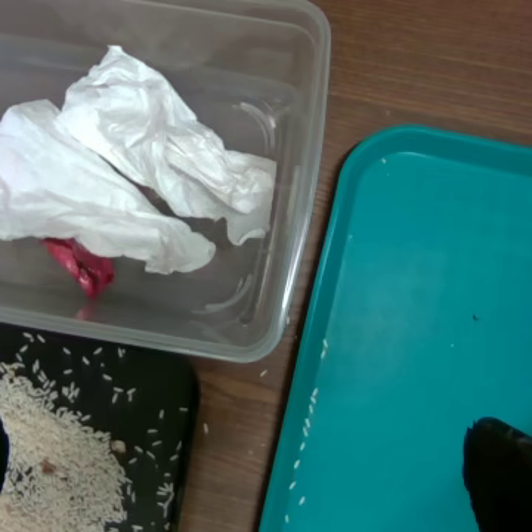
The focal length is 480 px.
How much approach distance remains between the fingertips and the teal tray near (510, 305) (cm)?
around 21.0 centimetres

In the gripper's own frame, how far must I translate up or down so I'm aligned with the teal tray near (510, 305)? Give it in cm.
9.3 centimetres down

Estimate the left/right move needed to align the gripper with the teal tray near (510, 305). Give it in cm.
18.5 centimetres right

